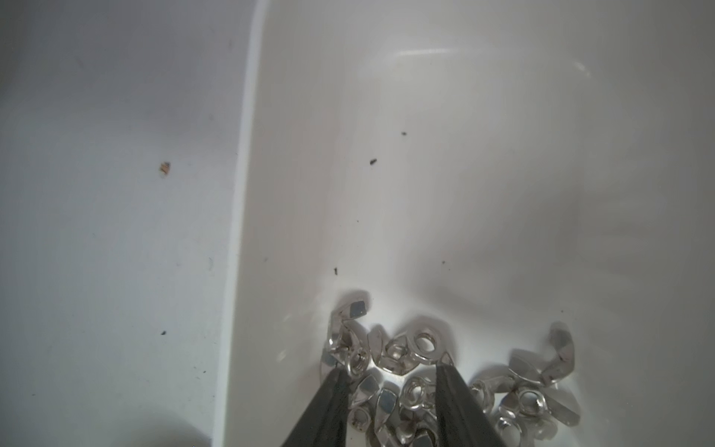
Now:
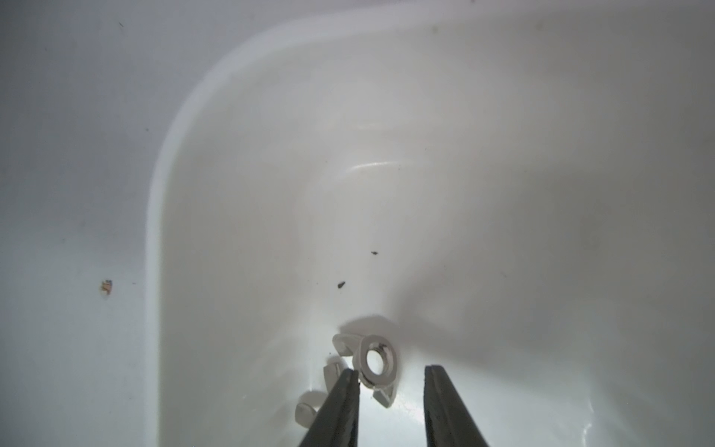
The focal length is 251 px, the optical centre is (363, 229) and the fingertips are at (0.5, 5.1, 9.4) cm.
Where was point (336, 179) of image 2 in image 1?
[382, 63]
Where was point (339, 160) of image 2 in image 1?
[388, 45]
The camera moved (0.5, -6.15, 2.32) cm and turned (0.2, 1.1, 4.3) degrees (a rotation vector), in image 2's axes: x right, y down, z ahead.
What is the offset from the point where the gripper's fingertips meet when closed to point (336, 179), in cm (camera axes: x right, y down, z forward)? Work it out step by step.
In image 1: (382, 63)
Lens distortion: small, but non-square pixels can throw off triangulation
Depth by eye ≈ 11.5 cm
Right of the camera ≈ -1.2 cm
Down from the camera ≈ -2.1 cm
Offset = (right, down, depth) - fingertips = (-1.2, -2.1, 11.5) - (0.5, 5.1, 9.4) = (-1.7, -7.2, 2.1) cm
Between the fingers? no
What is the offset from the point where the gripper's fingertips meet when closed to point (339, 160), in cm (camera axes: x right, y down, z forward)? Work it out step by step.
In image 1: (388, 45)
Lens distortion: small, but non-square pixels can throw off triangulation
Depth by eye ≈ 11.3 cm
Right of the camera ≈ -1.1 cm
Down from the camera ≈ -2.9 cm
Offset = (right, down, depth) - fingertips = (-1.1, -2.9, 11.3) - (0.5, 5.1, 9.4) = (-1.6, -8.0, 1.9) cm
Between the fingers? no
